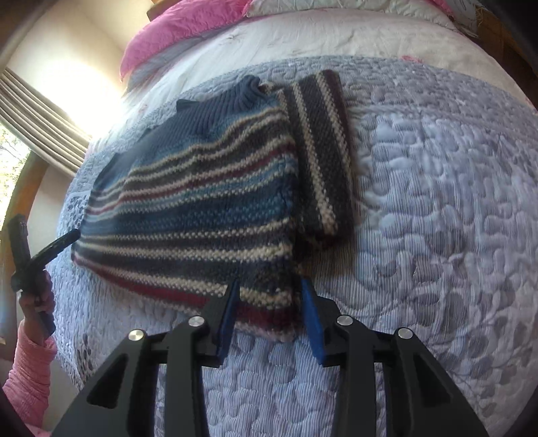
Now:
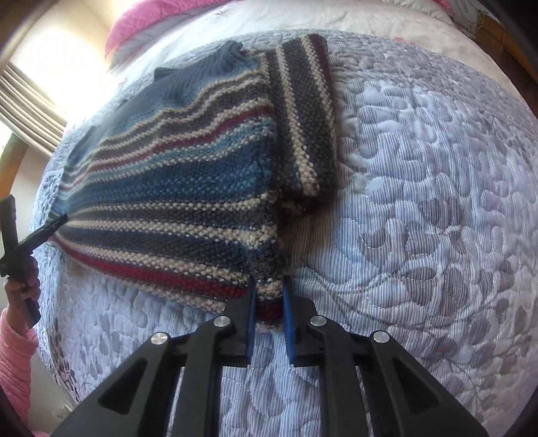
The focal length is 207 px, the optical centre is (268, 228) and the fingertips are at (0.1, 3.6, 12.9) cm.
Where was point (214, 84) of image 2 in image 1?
[238, 122]
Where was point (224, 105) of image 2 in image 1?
[254, 146]
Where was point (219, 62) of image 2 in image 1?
[240, 98]
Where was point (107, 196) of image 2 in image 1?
[144, 227]
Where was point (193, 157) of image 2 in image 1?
[224, 191]
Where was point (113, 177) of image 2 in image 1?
[148, 209]
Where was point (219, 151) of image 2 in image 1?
[248, 185]
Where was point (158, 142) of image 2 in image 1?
[191, 178]
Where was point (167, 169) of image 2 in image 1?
[201, 203]
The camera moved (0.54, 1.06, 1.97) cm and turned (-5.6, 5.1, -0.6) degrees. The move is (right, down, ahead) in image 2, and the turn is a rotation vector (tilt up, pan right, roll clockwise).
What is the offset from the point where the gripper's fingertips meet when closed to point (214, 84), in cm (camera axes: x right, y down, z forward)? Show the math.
Same point in image 1: (238, 122)
Lens distortion: too large to triangulate
Estimated depth ≈ 15.4 cm
Right of the camera ≈ -5.1 cm
Down from the camera ≈ -13.5 cm
Offset = (right, down, depth) - fingertips = (-5.1, -13.5, 15.4) - (0.1, 3.6, 12.9) = (-5.2, -17.1, 2.5) cm
Between the fingers? no
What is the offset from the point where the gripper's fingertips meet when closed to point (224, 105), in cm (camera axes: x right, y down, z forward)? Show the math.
Same point in image 1: (254, 146)
Lens distortion: too large to triangulate
Estimated depth ≈ 14.1 cm
Right of the camera ≈ -3.5 cm
Down from the camera ≈ -9.8 cm
Offset = (right, down, depth) - fingertips = (-3.5, -9.8, 14.1) - (0.1, 3.6, 12.9) = (-3.6, -13.4, 1.2) cm
Between the fingers? no
